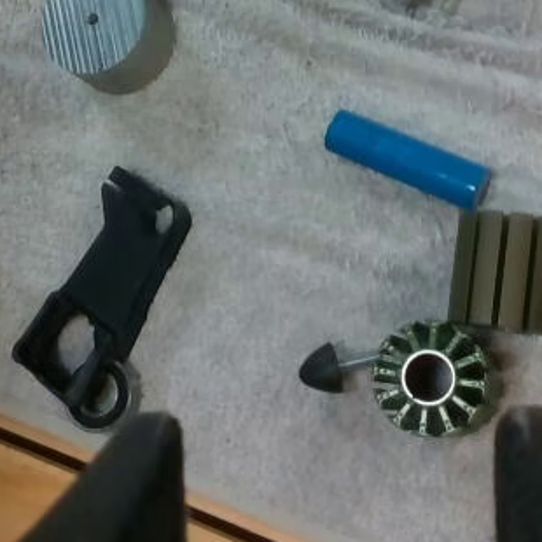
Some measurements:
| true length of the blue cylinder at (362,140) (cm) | 7 |
